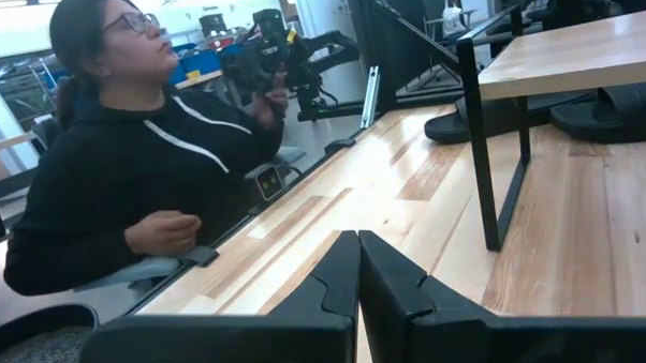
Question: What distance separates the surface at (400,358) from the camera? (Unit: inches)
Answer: 2.6 inches

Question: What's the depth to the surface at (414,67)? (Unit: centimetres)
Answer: 81.5 centimetres

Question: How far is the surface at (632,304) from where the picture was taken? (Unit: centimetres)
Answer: 21.9 centimetres

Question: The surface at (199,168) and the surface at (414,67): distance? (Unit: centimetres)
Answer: 55.2 centimetres

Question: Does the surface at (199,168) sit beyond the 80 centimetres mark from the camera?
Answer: No

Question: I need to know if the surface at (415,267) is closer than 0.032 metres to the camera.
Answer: No

